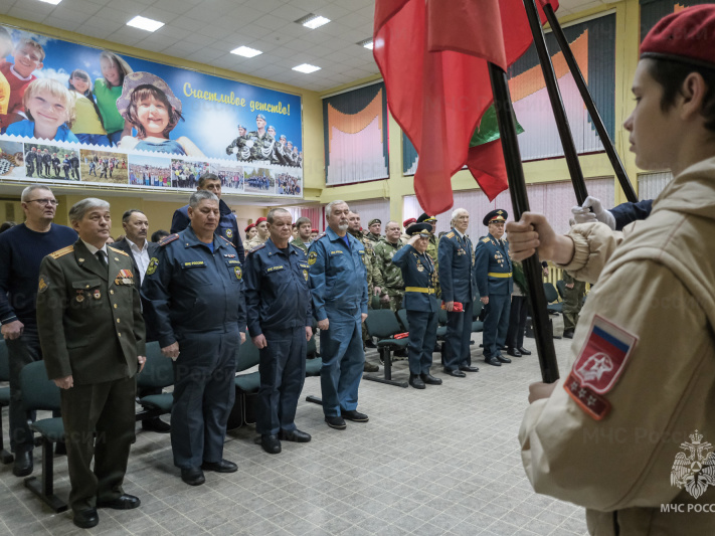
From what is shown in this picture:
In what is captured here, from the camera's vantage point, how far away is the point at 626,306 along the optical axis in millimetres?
561

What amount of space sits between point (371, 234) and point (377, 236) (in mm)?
106

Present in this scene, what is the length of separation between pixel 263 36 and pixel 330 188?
4557 millimetres

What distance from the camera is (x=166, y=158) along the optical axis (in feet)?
35.3

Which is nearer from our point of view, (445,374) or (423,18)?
(423,18)

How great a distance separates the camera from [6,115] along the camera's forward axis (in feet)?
28.5

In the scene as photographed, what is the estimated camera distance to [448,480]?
304 centimetres

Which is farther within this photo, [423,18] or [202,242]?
[202,242]

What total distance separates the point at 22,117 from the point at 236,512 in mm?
8897

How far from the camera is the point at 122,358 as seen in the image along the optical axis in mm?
2805

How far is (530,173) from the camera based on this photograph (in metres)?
9.78

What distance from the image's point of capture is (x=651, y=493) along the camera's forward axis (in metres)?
0.60

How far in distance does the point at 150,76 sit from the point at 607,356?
1193cm

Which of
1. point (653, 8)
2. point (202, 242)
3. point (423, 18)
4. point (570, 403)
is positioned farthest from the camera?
point (653, 8)

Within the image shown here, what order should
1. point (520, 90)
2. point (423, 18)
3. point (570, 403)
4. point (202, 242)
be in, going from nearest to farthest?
point (570, 403), point (423, 18), point (202, 242), point (520, 90)

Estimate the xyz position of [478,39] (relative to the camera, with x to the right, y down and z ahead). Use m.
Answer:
(0.27, -0.50, 1.10)

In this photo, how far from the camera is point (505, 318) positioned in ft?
21.0

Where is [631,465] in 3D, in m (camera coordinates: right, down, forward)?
(0.32, 0.23, 0.58)

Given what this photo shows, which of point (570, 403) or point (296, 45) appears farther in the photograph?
point (296, 45)

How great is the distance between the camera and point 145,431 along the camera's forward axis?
13.3 feet

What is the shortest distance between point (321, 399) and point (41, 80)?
820cm

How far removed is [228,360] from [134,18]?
8.76 meters

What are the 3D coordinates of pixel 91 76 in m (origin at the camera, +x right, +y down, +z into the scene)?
(-5.09, -3.65, 9.80)
